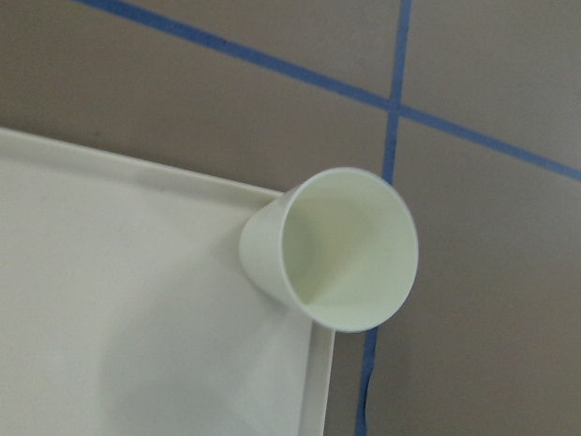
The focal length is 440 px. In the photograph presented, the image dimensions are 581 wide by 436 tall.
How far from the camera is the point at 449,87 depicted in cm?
35.6

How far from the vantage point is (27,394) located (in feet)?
0.700

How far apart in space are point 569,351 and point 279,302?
298mm

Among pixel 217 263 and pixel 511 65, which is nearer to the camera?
pixel 217 263

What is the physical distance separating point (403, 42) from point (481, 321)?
0.754ft

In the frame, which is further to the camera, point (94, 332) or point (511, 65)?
point (511, 65)

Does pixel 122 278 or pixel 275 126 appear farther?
pixel 275 126

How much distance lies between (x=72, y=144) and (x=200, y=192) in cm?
7.1

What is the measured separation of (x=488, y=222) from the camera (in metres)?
0.364

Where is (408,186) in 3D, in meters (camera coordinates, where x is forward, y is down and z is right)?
(0.329, -0.024, 0.089)

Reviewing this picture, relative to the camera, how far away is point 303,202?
262mm

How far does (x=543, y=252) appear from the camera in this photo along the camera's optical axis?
15.39 inches

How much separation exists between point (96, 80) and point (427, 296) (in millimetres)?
266

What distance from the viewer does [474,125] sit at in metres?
0.366

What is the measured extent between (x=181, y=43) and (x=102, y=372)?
192mm

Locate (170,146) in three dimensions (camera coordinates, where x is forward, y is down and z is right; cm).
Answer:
(25.5, -4.2, -7.0)

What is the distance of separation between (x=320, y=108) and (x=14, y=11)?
0.603 feet

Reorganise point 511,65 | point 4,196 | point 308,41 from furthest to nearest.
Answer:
point 511,65 > point 308,41 > point 4,196

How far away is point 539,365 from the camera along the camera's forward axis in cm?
37.7

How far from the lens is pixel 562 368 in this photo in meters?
0.391

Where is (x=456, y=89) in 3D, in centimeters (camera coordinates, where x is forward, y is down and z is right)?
(35.9, -10.6, 13.7)

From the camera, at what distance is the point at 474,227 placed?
356 mm

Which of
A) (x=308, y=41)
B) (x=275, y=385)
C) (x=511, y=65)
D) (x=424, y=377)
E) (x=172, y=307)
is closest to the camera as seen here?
(x=172, y=307)
